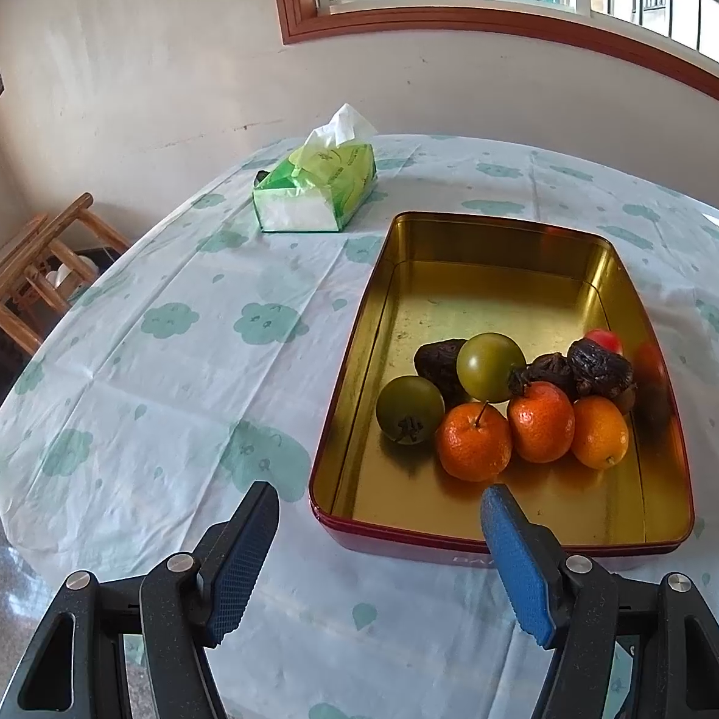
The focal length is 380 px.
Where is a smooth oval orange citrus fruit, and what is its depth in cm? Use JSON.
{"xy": [601, 443], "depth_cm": 16.7}
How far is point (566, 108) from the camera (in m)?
0.622
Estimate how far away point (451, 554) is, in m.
0.165
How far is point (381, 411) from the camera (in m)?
0.192
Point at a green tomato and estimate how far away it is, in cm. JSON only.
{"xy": [486, 360], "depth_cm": 17.2}
